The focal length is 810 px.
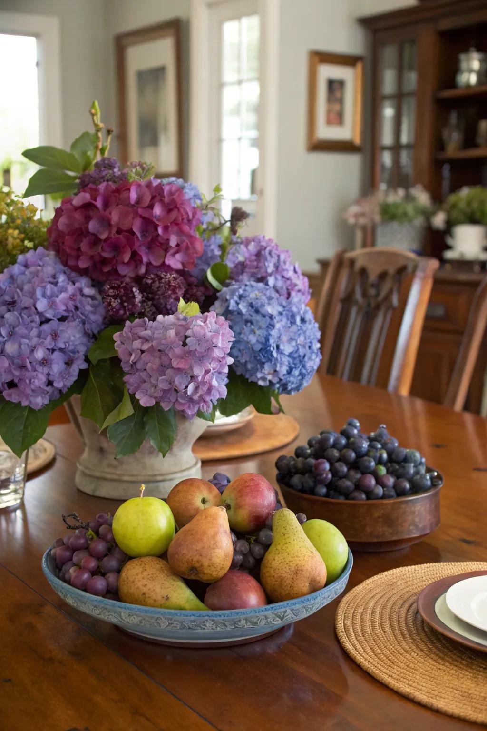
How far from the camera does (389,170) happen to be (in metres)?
4.36

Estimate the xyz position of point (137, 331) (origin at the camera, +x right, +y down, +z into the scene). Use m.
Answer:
(-0.12, -0.04, 0.91)

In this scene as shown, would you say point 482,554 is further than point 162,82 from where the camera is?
No

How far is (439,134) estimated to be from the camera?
4105 millimetres

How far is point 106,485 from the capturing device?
3.69 ft

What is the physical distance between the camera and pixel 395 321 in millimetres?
1946

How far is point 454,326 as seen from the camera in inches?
139

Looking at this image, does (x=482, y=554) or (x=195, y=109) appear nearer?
(x=482, y=554)

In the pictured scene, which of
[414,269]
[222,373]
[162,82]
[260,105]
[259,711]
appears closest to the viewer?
[259,711]

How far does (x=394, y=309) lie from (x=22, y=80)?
611cm

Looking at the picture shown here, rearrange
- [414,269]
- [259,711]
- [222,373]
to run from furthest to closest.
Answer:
[414,269], [222,373], [259,711]

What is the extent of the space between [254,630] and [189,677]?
0.07 meters

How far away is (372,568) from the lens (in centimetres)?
91

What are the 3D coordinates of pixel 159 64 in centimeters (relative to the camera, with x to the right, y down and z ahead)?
(-51, -183, 494)

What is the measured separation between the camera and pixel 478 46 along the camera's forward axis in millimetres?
4039

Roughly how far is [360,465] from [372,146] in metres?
3.81

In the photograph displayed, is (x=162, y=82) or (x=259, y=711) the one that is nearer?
(x=259, y=711)

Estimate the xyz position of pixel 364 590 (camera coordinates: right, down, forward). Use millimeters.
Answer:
(126, 234, 847)

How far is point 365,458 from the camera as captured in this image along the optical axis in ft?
3.09

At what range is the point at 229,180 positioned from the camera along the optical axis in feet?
15.1

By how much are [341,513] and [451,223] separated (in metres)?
3.30

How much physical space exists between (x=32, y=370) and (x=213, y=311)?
231 millimetres

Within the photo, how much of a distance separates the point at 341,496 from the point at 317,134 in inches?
148
